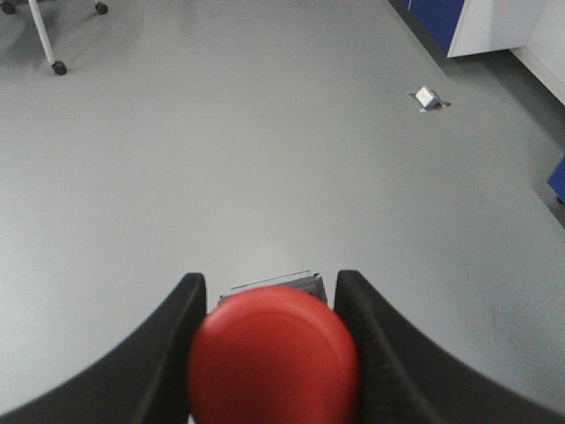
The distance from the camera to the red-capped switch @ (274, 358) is 97 millimetres.
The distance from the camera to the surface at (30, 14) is 2207 millimetres.
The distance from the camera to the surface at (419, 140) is 1586 millimetres.
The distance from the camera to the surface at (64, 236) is 1331 millimetres.
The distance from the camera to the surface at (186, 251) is 1290 millimetres.
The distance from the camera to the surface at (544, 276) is 1234 millimetres.
